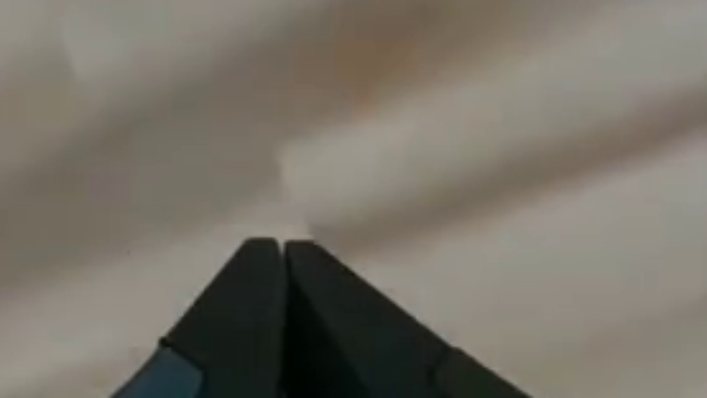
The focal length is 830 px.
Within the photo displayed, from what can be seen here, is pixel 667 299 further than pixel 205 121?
Yes

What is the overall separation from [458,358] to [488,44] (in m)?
0.197

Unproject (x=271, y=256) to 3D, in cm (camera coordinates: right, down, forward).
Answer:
(-1.0, 0.7, 10.0)

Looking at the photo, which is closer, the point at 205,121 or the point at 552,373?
the point at 205,121

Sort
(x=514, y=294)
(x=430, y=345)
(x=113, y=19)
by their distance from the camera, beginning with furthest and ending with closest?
(x=514, y=294), (x=113, y=19), (x=430, y=345)

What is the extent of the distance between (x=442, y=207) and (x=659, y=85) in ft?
0.248

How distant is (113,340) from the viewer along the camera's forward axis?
276mm

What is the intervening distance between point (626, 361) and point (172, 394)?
25.6cm

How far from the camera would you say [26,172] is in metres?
0.256

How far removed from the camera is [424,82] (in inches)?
10.29

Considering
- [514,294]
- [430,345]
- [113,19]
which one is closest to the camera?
[430,345]

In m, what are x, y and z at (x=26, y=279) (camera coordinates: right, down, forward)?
(-0.110, 0.027, 0.266)

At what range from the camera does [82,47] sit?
24.7 centimetres

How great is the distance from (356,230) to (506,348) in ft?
0.215

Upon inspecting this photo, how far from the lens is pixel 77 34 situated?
24.5cm

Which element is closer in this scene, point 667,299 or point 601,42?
point 601,42

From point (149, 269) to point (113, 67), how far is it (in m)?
0.068

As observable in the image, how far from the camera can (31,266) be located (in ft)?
0.870

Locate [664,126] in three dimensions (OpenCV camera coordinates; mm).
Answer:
(95, -23, 274)

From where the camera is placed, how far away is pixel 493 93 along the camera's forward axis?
0.869 ft

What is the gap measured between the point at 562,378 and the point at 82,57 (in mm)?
191

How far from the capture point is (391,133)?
0.265m

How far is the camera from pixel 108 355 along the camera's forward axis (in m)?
0.277
